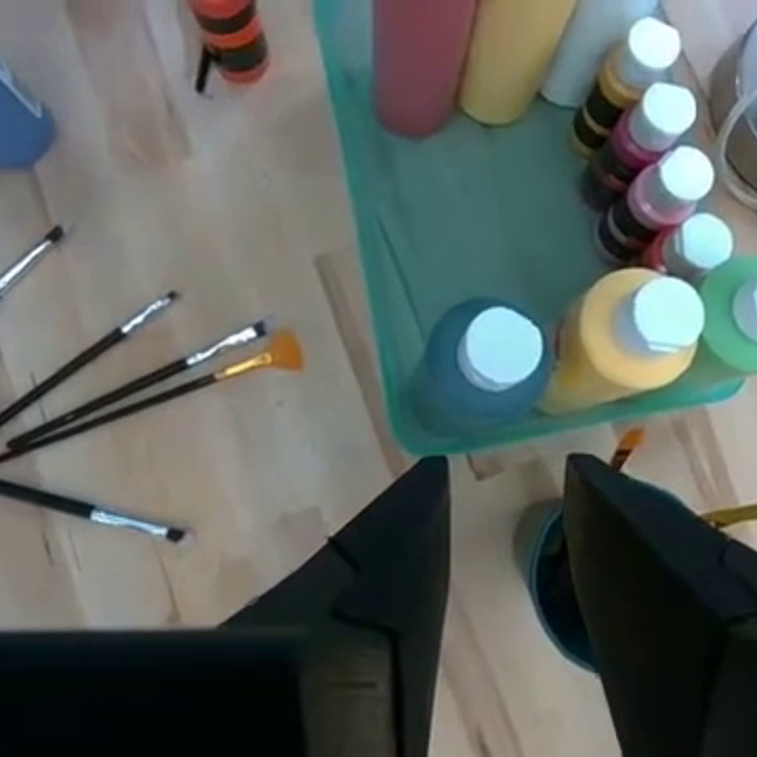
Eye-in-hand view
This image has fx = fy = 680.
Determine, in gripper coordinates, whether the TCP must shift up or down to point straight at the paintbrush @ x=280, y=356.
down
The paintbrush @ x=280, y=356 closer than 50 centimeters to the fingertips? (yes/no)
yes
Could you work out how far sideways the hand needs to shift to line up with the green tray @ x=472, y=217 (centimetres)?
0.2 centimeters to the left
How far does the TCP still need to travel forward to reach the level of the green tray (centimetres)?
about 32.4 centimeters
